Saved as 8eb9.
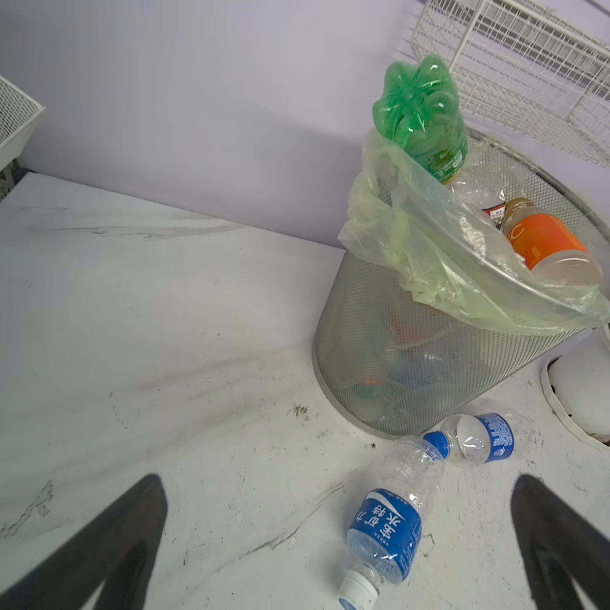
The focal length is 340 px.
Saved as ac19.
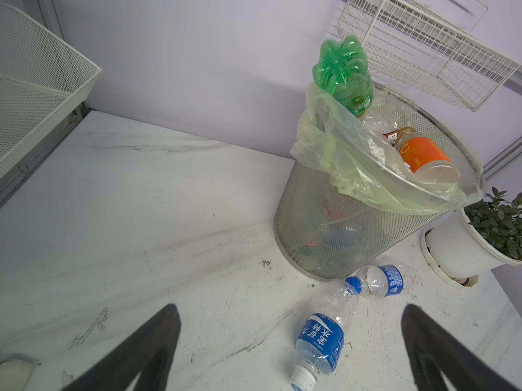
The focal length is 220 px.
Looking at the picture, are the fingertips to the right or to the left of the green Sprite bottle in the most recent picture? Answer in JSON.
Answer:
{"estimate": "left"}
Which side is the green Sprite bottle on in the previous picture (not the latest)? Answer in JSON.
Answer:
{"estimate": "right"}
